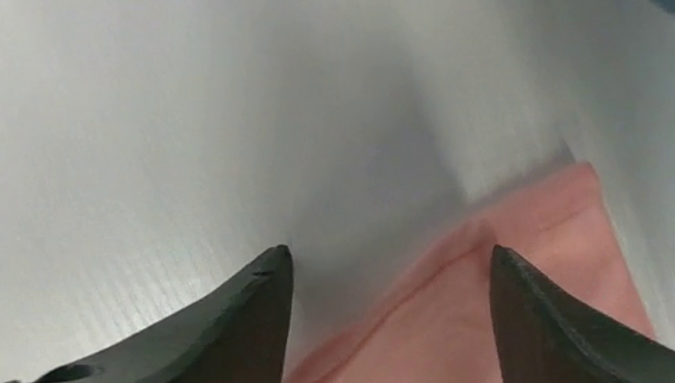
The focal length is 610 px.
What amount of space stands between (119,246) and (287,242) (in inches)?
1.64

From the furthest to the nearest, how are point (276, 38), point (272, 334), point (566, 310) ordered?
point (276, 38)
point (272, 334)
point (566, 310)

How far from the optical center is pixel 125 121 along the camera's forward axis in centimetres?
15.5

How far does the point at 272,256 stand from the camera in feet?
0.46

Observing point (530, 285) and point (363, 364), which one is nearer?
point (530, 285)

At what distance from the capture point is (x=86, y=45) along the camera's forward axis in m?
0.15

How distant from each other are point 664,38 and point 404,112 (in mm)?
73

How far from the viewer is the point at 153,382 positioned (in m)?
0.07

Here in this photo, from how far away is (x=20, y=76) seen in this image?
0.508ft

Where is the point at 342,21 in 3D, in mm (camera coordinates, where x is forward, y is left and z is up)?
(154, -2, 43)

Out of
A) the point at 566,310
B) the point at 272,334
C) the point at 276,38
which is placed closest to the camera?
the point at 566,310

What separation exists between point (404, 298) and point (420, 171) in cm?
3.3

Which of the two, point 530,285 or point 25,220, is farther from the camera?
point 25,220

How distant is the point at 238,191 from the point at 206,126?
0.059 feet

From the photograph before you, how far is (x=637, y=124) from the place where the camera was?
6.10 inches

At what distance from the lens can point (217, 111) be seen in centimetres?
15.5

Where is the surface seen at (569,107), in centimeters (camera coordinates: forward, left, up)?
(15.5, -6.2, 2.2)

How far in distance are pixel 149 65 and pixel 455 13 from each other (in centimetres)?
7.8

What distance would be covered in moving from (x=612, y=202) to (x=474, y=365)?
0.188ft

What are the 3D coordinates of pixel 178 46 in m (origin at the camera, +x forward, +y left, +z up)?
(0.154, 0.039, 0.036)

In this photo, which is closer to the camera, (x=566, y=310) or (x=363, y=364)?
(x=566, y=310)

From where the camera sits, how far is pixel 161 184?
15.6cm

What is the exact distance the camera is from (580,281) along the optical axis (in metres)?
0.16
